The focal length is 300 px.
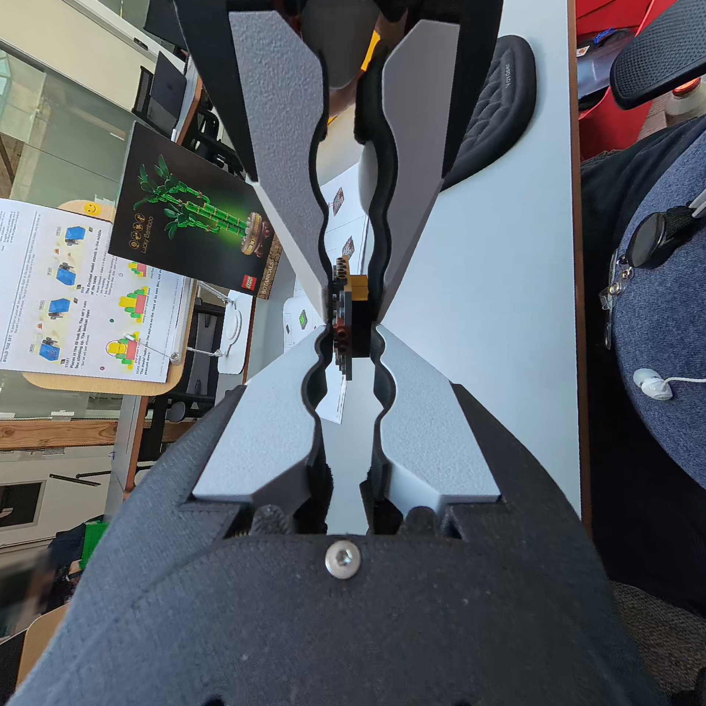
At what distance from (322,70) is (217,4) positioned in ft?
0.10

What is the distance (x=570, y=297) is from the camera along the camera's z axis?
0.23 m

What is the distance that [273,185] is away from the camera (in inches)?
3.98

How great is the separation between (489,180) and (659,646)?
1.04 m

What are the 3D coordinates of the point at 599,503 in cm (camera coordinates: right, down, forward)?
(24.5, 14.9, 29.4)

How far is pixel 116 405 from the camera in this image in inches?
142.99

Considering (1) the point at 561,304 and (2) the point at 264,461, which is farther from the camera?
(1) the point at 561,304

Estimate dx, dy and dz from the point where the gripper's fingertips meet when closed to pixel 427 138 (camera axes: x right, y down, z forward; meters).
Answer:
(0.026, -0.060, -0.050)

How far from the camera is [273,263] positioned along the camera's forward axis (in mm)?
602

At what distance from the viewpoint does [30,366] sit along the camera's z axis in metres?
0.49

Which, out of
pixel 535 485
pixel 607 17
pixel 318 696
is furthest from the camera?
pixel 607 17

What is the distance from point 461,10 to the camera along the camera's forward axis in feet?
0.29

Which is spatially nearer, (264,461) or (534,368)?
(264,461)

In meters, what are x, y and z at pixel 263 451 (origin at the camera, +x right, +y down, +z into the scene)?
(-0.022, 0.024, 0.073)

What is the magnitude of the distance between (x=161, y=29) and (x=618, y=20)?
12.525 ft

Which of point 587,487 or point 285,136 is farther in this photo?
point 587,487

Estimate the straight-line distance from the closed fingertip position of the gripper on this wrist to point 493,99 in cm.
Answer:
28.9

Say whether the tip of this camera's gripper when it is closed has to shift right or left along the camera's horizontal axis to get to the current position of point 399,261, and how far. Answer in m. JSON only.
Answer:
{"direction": "right", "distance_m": 0.020}

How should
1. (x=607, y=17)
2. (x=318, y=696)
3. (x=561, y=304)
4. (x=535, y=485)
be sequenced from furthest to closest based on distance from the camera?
(x=607, y=17) > (x=561, y=304) > (x=535, y=485) > (x=318, y=696)

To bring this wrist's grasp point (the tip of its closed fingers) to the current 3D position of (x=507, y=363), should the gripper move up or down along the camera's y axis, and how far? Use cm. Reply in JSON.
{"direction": "down", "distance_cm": 2.3}

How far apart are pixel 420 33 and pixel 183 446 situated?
0.446 feet

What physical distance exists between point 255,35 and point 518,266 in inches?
9.65

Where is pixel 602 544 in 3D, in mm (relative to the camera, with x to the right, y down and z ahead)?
(257, 197, 305)

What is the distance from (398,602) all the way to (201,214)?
1.930 ft

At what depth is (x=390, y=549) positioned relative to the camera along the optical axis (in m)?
0.05

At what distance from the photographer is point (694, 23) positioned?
264 millimetres

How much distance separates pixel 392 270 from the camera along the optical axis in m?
0.12
